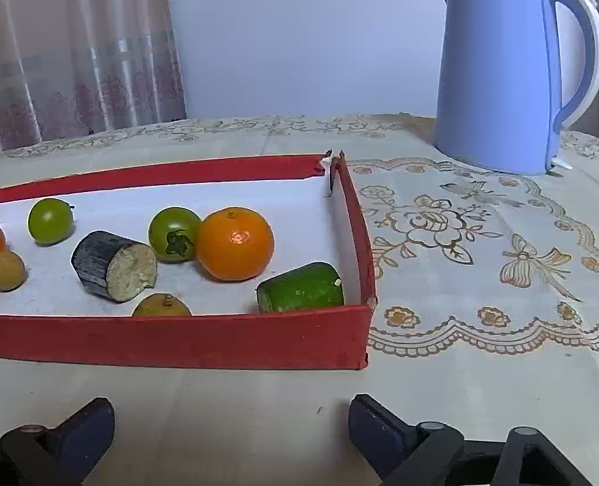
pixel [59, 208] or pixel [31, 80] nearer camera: pixel [59, 208]
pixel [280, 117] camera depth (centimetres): 62
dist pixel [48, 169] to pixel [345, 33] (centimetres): 81
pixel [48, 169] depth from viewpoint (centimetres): 47
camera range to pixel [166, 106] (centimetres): 129
